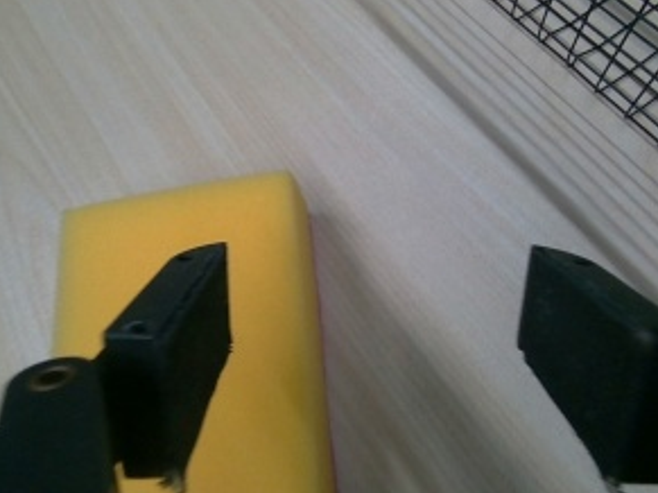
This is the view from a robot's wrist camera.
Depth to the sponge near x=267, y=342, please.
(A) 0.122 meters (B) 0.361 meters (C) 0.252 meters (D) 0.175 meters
(A)
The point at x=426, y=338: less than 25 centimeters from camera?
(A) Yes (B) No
(A)
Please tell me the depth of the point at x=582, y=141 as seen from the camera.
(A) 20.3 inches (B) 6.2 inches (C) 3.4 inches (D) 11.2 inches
(B)
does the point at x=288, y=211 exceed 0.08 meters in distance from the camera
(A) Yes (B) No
(A)
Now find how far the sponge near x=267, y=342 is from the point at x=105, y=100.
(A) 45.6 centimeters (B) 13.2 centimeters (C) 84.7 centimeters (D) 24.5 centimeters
(B)
